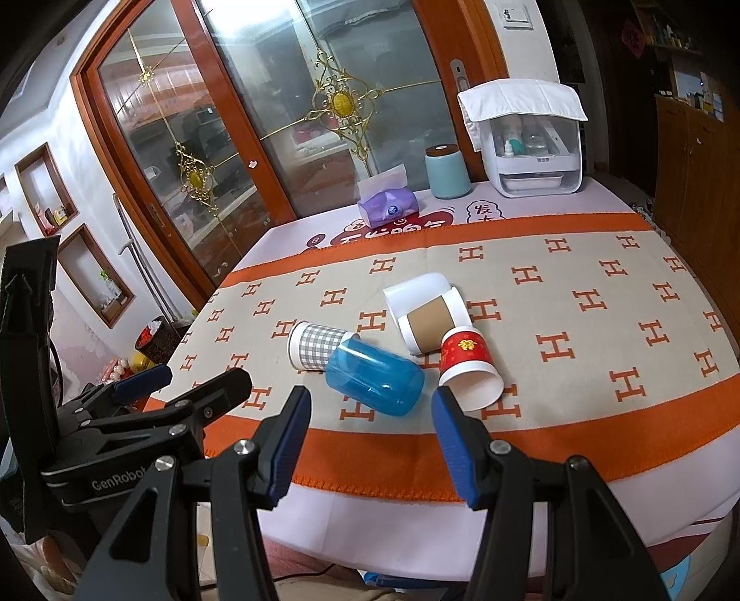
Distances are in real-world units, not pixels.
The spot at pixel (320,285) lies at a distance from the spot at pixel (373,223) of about 0.219 m.
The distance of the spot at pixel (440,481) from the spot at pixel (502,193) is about 0.647 m.
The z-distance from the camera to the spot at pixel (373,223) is 0.660 m.
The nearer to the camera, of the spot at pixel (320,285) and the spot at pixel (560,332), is the spot at pixel (560,332).
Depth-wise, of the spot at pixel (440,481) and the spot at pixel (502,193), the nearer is the spot at pixel (440,481).
